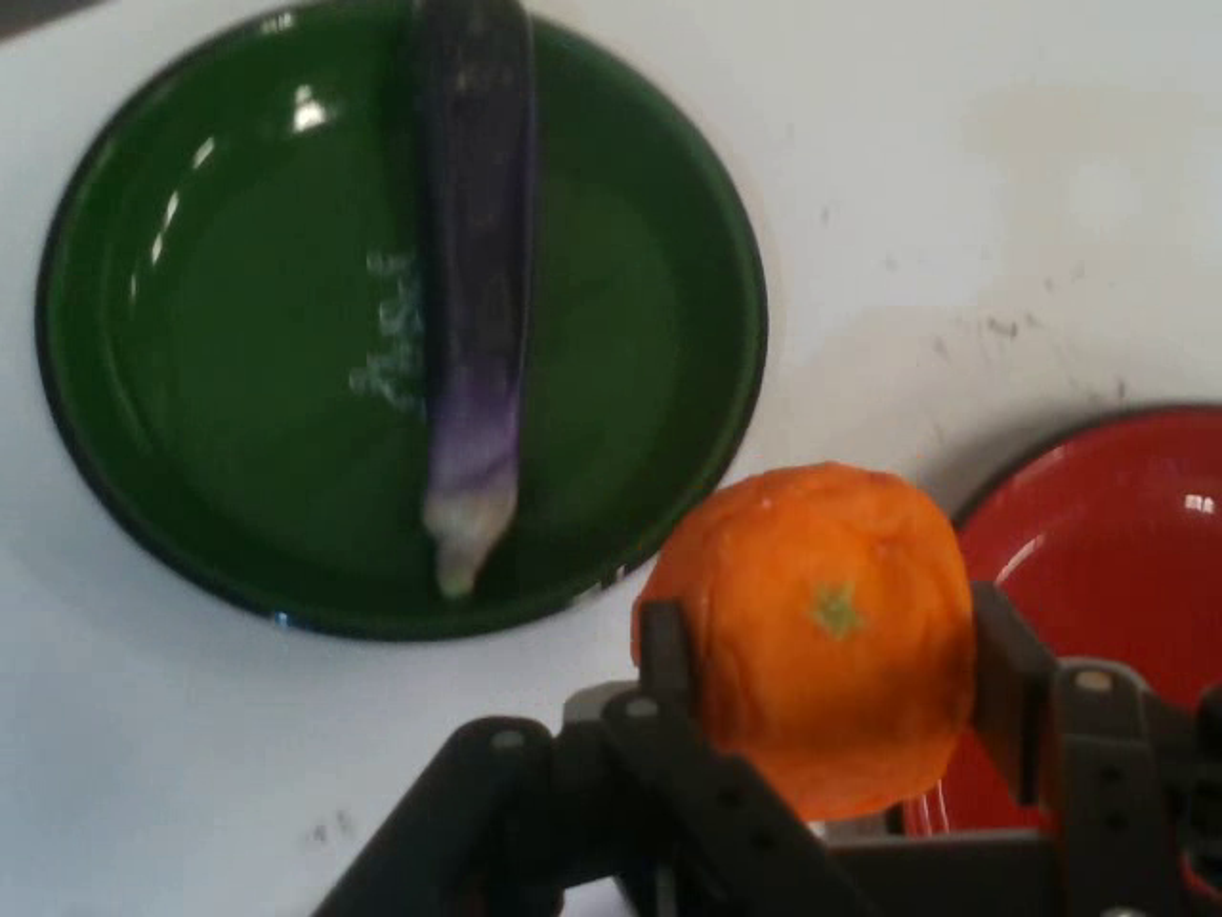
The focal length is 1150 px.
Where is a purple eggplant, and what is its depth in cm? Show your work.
Position in the image: (474, 287)
Edges: (426, 299), (527, 299)
Size in pixels = 527 - 426 = 101 px
Actual size ~ 3.2 cm
Distance from the camera = focal length * actual size / size in pixels = 1150 * 3.2 / 101 = 36.4 cm
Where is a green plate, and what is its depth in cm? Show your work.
Position in the image: (174, 480)
Edges: (40, 269), (761, 375)
Size in pixels = sqrt((761 - 40)**2 + (375 - 269)**2) = 729 px
Actual size ~ 22.0 cm
Distance from the camera = focal length * actual size / size in pixels = 1150 * 22.0 / 729 = 34.7 cm
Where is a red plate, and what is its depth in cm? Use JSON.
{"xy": [1127, 518], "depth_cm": 39.8}
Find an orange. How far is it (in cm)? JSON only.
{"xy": [820, 633], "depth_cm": 16.5}
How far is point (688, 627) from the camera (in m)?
0.170
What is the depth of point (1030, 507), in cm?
38.6
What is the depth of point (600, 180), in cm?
40.6
